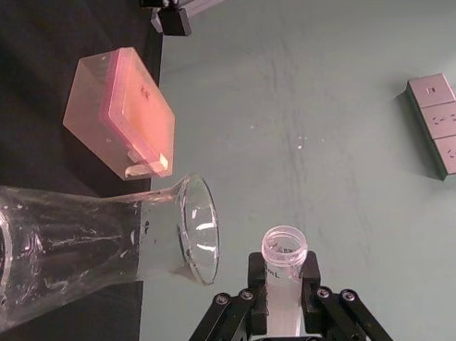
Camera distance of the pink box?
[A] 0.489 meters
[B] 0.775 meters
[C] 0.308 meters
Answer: C
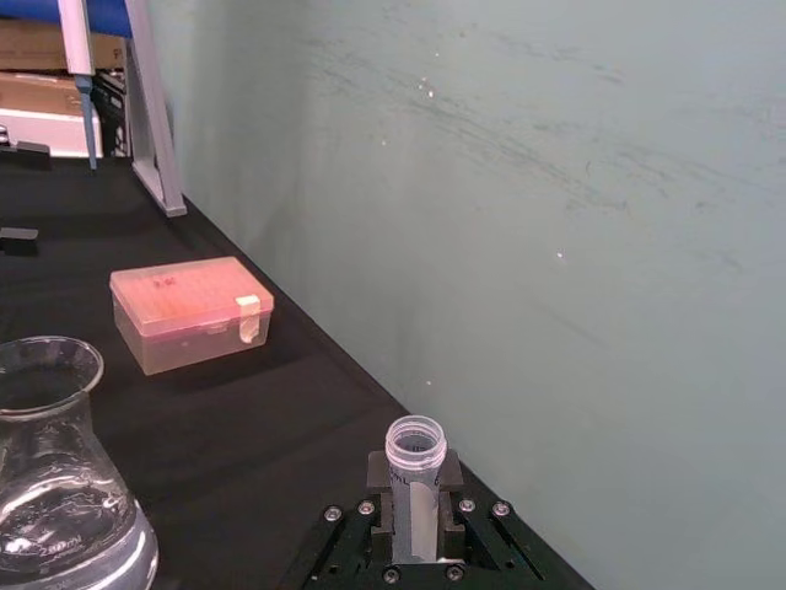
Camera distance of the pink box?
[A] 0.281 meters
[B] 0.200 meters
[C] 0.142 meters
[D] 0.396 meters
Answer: D
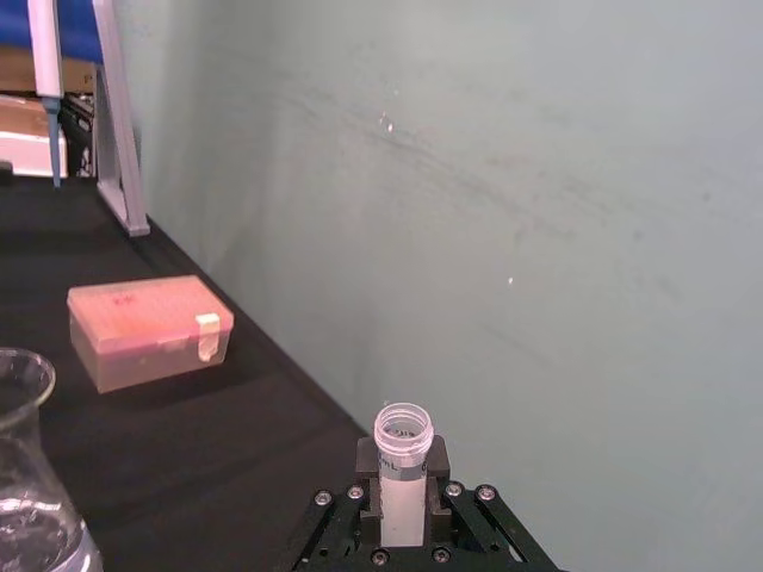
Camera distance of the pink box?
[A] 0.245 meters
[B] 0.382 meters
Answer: B
